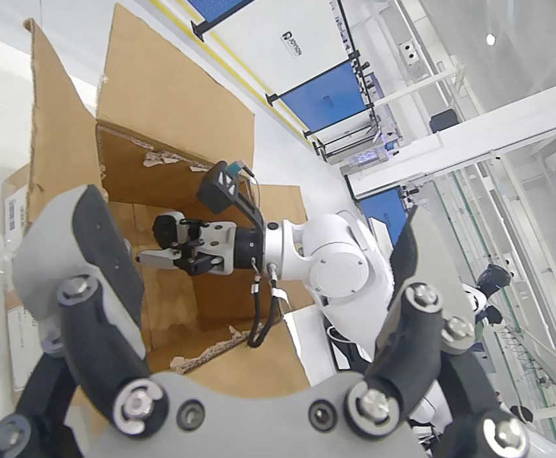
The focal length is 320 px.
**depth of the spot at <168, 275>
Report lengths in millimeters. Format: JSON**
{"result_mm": 523}

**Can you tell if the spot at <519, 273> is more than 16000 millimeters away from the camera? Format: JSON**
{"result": false}

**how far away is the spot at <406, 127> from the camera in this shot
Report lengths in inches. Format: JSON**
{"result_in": 257.1}

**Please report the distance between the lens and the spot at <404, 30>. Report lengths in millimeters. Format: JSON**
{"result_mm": 6172}

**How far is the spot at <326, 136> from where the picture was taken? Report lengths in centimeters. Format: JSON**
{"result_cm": 503.8}

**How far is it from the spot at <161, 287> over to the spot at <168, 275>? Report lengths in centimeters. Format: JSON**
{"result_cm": 2.6}

